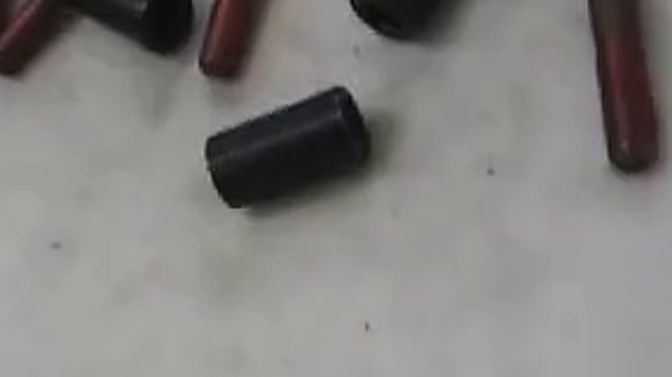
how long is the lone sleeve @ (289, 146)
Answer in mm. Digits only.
36
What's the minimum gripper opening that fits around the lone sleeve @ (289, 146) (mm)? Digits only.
19
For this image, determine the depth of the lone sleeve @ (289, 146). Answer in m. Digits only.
0.250
